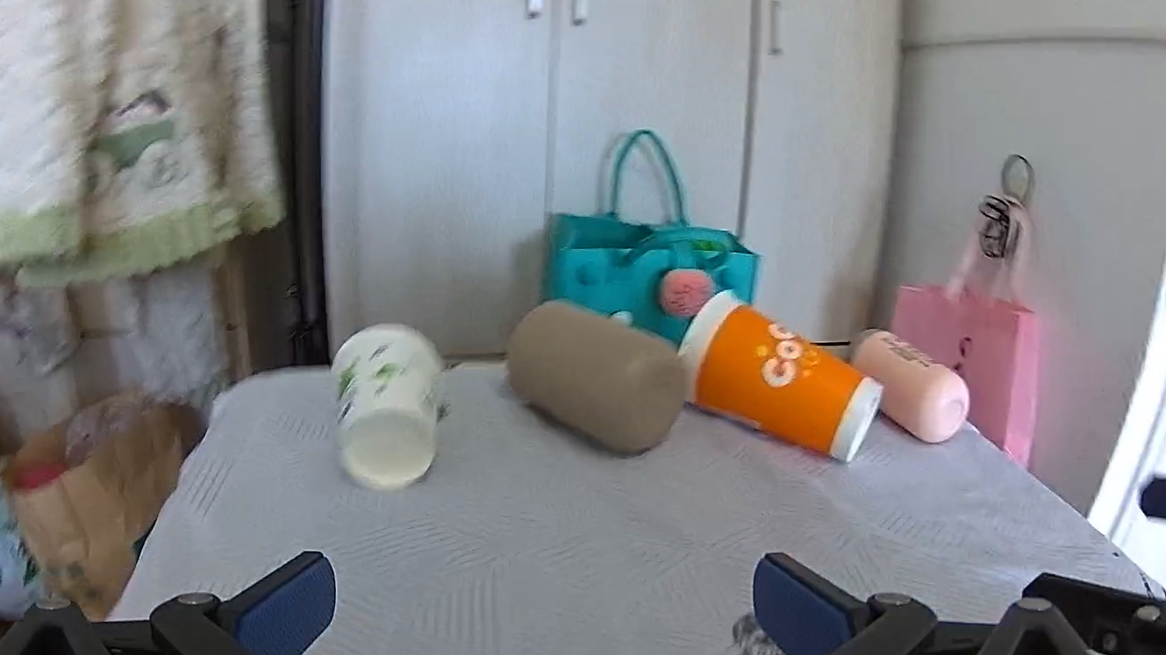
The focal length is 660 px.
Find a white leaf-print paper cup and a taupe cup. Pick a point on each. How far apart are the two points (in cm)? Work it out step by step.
White leaf-print paper cup: pixel (389, 402), depth: about 34.3 cm
Taupe cup: pixel (596, 385), depth: about 39.2 cm
Difference across the image: about 11.4 cm
Depth difference = 39.2 - 34.3 = 4.9 cm
Total distance = sqrt(difference across the image^2 + depth difference^2) = sqrt(11.4^2 + 4.9^2) = 12.4 cm
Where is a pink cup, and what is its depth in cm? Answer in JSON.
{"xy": [916, 385], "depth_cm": 44.5}
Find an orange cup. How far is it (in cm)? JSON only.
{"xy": [780, 380], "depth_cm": 41.5}
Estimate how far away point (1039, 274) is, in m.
0.782
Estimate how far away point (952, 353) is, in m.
0.926
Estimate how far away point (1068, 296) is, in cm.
72.5
